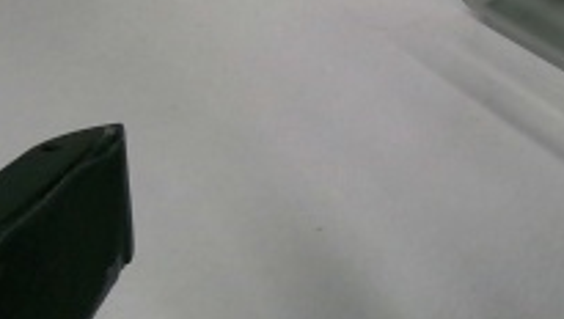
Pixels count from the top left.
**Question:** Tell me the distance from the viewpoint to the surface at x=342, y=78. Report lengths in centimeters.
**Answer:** approximately 18.5 cm

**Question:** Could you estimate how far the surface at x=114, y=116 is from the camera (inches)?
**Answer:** approximately 8.1 in

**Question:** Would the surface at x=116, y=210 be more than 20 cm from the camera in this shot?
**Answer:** no

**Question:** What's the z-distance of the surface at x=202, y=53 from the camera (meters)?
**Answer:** approximately 0.208 m

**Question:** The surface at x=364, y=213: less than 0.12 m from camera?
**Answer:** no

